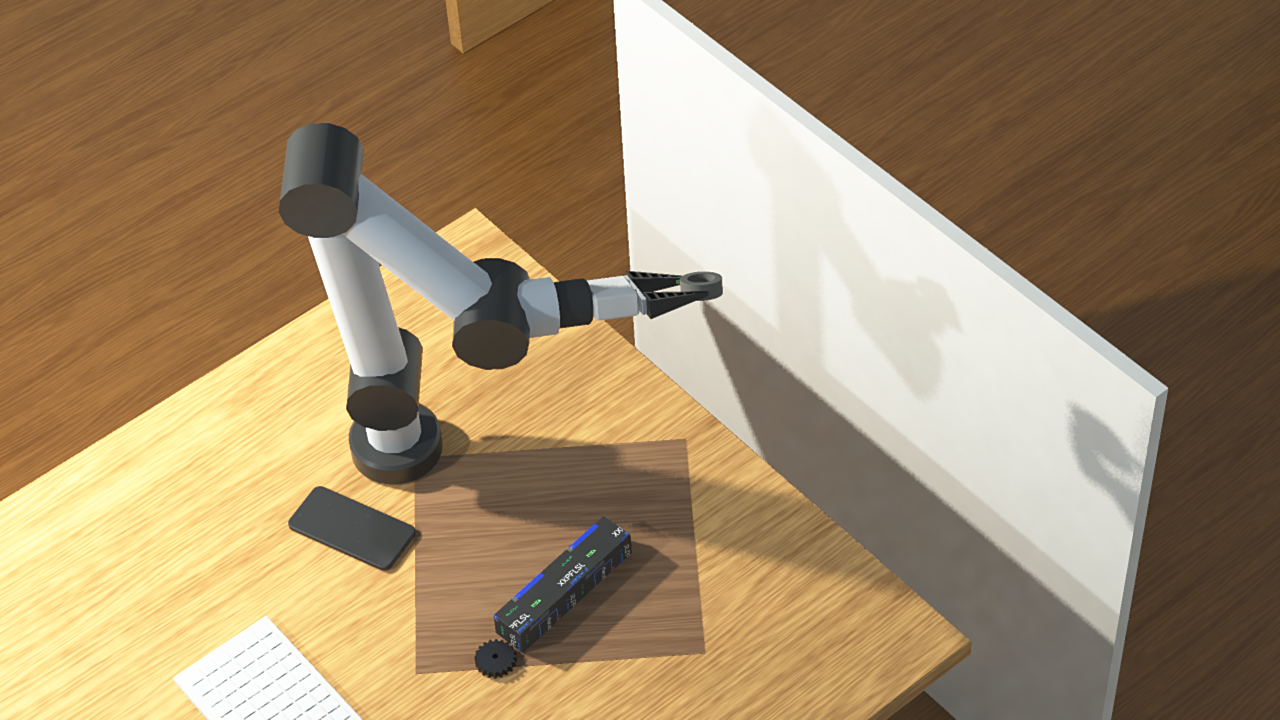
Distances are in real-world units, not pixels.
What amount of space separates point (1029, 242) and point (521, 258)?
4.046ft

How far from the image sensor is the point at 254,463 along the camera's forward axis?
3.278 metres

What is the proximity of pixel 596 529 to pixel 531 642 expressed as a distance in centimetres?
15.8

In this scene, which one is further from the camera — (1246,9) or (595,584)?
(1246,9)

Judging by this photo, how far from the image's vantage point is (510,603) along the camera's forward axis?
3081 millimetres

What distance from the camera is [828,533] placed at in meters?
3.175

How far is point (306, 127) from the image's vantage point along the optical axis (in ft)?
9.588

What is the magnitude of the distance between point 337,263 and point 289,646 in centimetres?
45.4

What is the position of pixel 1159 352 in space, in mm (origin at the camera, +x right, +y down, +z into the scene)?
(824, -12, 4258)

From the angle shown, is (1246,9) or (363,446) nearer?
(363,446)

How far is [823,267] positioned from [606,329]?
0.291m

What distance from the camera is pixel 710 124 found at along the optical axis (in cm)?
347.2

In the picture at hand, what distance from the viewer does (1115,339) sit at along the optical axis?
168.46 inches

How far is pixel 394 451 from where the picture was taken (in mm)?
3232

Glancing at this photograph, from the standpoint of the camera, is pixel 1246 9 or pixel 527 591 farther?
pixel 1246 9

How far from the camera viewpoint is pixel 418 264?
2.936m

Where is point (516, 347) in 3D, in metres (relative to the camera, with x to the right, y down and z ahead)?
(-0.137, -0.014, 2.972)
